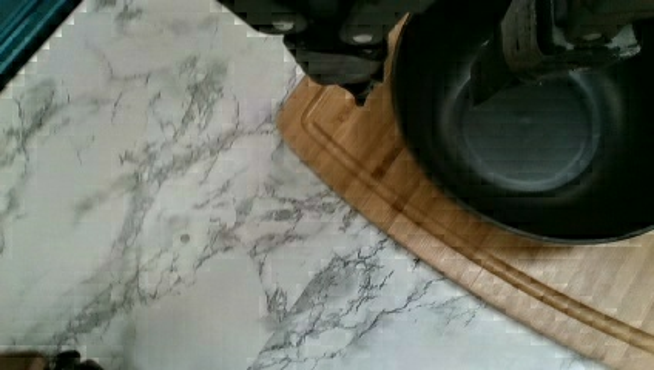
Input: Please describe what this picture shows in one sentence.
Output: The picture shows a dark, round pan or bowl resting on a grooved wooden board on a marble-patterned surface, with black gripper fingers visible at the top.
Input: Which of the point at (576, 187) and the point at (117, 162) is at the greater distance from the camera?
Output: I'd go with the point at (117, 162).
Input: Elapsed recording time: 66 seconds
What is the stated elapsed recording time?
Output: The stated elapsed recording time is 66 seconds.
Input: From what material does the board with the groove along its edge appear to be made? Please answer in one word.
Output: Wood
Input: What's the camera's distance to the point at (542, 128)?
Output: The point at (542, 128) sits about 11.9in away.
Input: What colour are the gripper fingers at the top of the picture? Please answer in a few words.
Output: They are black.
Input: How far away does the point at (546, 100) sit from the point where this was shot?
Output: It's roughly 12.1in from the lens.
Input: Under 6in from the camera, the bowl at (540, 145)? Reply YES or NO.
Output: NO.
